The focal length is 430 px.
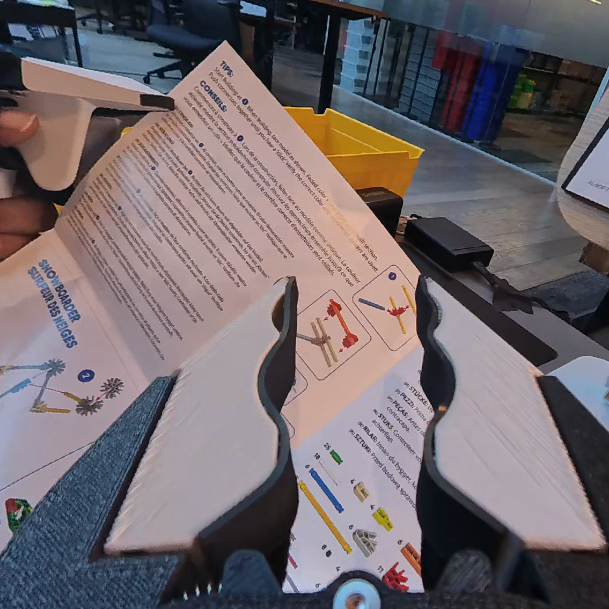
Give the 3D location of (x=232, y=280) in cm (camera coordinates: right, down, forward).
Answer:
(-3.4, -1.1, 22.9)

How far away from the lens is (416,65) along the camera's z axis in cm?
492.1

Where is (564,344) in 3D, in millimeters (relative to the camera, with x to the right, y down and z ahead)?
(271, 42, 413)

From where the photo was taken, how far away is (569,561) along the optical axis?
2.12 inches

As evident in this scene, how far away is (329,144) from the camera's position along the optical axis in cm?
72.6

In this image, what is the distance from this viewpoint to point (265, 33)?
3876mm

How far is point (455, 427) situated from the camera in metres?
0.077

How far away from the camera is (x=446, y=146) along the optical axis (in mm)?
4236

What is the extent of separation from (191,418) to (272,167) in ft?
0.577

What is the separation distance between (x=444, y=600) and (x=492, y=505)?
0.062 ft

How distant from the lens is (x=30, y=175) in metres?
0.274

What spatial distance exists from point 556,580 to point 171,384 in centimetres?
7.7

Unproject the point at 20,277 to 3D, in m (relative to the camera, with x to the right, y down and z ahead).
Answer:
(-0.153, -0.014, 0.265)

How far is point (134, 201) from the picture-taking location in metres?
0.253

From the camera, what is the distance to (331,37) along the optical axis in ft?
10.473
